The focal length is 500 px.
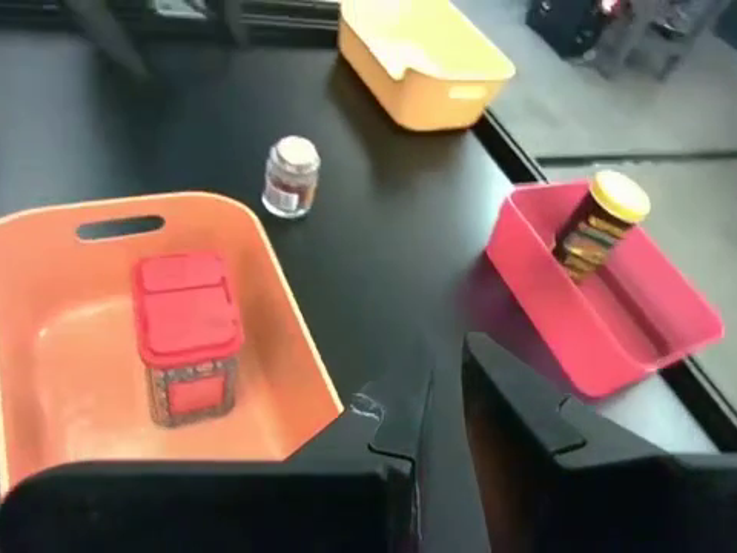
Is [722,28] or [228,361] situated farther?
[722,28]

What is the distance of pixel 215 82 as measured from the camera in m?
0.52

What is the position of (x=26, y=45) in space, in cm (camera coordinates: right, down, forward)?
(-31.3, -21.3, 48.0)

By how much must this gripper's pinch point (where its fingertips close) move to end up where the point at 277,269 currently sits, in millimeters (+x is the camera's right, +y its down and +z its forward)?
(-70, -22, 180)

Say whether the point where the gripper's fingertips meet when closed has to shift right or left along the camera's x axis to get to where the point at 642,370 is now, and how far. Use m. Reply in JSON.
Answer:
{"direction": "right", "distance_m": 0.175}

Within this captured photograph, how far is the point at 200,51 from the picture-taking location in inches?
21.52

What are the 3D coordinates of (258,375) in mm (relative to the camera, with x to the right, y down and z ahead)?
(-69, 63, 323)

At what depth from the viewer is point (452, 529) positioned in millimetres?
301

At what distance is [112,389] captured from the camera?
11.92 inches

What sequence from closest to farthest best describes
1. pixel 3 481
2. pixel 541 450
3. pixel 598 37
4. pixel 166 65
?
pixel 541 450 < pixel 3 481 < pixel 166 65 < pixel 598 37

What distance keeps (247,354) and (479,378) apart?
0.874 ft

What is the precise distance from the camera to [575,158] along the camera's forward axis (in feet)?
7.61

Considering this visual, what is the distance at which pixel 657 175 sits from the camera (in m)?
2.46

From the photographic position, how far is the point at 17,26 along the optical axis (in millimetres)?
492

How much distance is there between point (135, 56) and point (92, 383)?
18.3 cm

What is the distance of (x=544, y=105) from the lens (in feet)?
8.49

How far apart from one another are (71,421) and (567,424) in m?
0.30

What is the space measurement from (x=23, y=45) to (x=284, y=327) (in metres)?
0.41

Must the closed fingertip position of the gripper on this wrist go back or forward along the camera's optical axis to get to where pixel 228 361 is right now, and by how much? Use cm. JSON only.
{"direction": "forward", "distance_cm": 15.1}

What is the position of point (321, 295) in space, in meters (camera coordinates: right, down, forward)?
(-0.035, 0.015, 0.386)

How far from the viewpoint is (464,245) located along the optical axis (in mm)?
462

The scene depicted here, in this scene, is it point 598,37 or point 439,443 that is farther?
point 598,37

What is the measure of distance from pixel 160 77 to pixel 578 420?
21.18 inches

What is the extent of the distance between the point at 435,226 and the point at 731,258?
7.683ft

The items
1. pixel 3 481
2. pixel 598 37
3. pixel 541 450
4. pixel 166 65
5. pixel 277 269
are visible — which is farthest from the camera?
pixel 598 37

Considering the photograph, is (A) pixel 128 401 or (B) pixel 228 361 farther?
(A) pixel 128 401

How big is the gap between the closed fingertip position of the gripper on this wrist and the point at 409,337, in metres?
0.28
